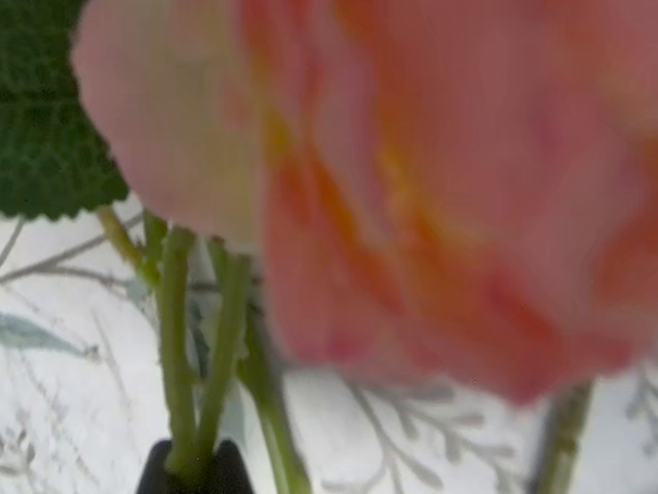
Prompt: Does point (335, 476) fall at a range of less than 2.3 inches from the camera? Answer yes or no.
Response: No.

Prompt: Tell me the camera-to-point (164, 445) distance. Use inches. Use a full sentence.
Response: Looking through the camera, point (164, 445) is about 3.7 inches away.

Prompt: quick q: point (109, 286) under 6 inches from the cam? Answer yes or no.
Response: Yes.

